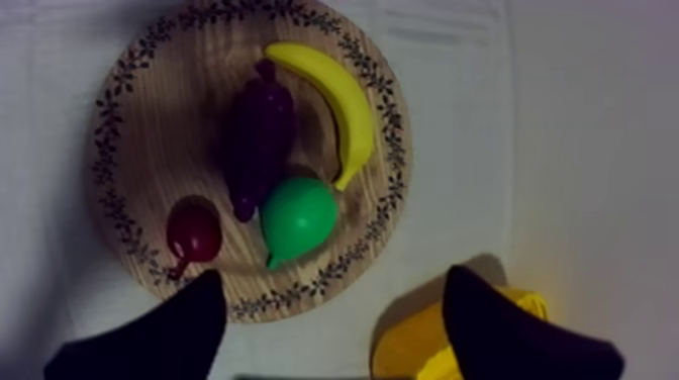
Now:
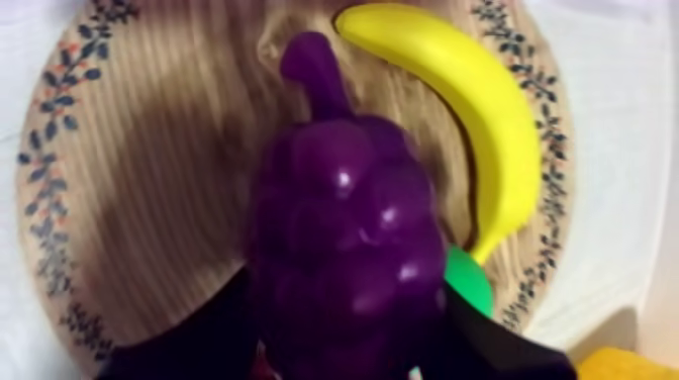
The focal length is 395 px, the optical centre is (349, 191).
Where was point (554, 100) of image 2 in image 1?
[391, 93]
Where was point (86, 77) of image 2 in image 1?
[141, 66]
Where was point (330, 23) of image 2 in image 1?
[261, 51]
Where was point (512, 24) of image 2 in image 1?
[363, 51]
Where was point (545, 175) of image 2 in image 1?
[387, 137]
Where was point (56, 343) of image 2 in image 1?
[89, 220]
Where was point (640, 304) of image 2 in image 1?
[501, 255]
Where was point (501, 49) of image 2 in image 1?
[355, 64]
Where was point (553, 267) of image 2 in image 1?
[400, 199]
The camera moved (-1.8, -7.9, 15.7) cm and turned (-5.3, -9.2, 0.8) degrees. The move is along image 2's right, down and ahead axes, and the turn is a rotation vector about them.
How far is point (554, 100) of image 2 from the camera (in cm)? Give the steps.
Match in image 1: (391, 93)
Lens distortion: too large to triangulate
Depth by eye ~ 20.1 cm
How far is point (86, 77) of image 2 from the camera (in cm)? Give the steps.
Match in image 1: (141, 66)
Lens distortion: too large to triangulate
Depth by eye ~ 12.9 cm
